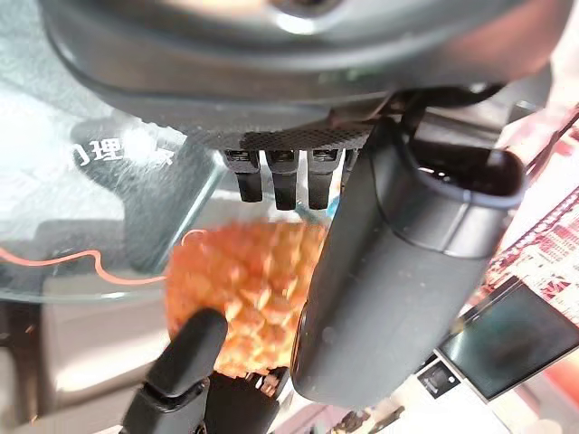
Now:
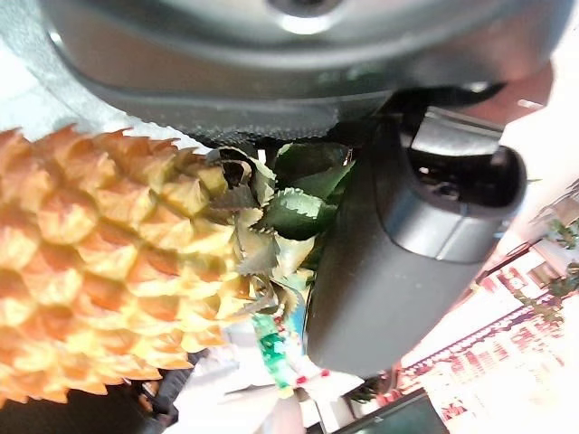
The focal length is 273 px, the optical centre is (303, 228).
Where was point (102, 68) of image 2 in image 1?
on the gripper
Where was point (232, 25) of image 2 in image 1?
moved
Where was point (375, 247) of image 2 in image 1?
on the gripper
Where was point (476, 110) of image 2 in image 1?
moved
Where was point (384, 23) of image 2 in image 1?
on the gripper
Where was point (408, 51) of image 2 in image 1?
on the gripper
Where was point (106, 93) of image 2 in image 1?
on the gripper
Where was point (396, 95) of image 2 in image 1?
on the gripper
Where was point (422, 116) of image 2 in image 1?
on the gripper
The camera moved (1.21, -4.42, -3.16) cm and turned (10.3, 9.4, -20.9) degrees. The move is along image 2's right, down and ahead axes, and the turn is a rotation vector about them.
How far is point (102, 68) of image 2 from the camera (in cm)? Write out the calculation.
Match in image 1: it moves with the camera, so can't triangulate
Depth by eye: about 4.6 cm
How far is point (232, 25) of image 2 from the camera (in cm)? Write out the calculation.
Match in image 1: it moved, so can't triangulate
Depth by eye: about 3.9 cm
